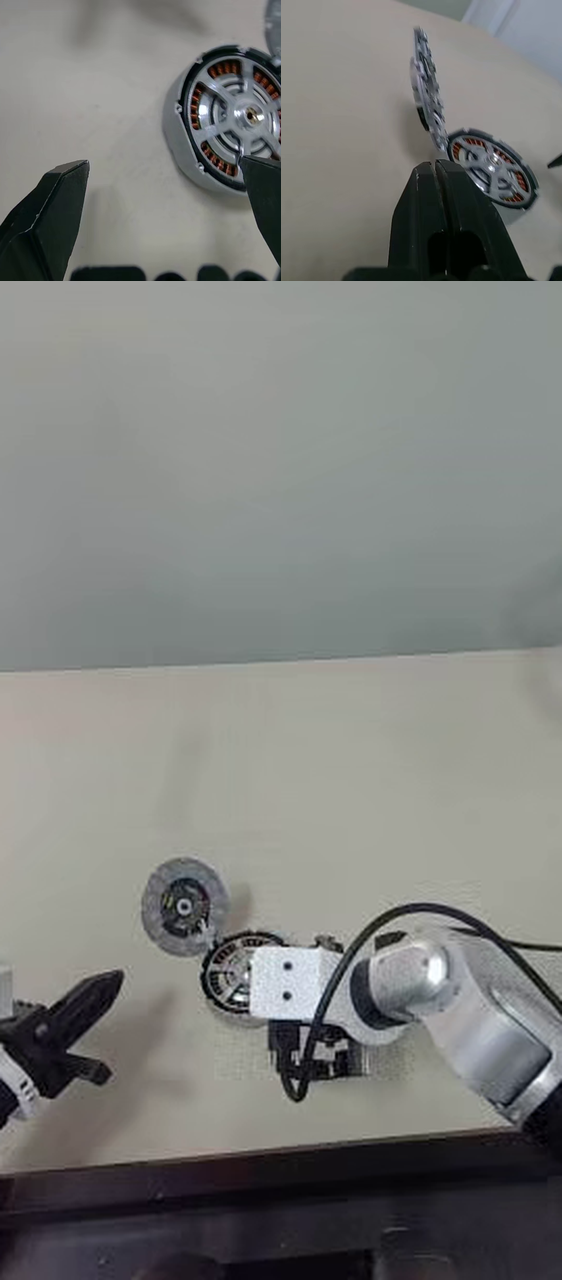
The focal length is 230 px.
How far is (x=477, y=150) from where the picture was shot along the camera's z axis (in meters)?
0.197

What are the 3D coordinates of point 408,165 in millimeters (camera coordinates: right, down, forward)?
(-11, 21, 192)

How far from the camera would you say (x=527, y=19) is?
0.919 m

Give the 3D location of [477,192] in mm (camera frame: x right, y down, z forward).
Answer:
(17, 16, 73)

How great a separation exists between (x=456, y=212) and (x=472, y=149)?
135 millimetres

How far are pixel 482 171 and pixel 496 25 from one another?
3.338ft

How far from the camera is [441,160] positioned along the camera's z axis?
9.5 centimetres

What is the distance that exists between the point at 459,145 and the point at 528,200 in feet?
0.219

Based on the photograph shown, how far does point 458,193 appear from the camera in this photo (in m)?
0.071

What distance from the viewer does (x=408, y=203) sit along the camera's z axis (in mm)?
70

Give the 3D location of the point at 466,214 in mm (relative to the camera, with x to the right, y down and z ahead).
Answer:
(12, 21, 65)

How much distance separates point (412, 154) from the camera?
20.1 cm

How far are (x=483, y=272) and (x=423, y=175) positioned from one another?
3.6 centimetres

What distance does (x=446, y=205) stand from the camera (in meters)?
0.070

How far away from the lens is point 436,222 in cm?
6.3

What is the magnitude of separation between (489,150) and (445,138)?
4.6cm

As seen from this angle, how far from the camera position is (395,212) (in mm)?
70
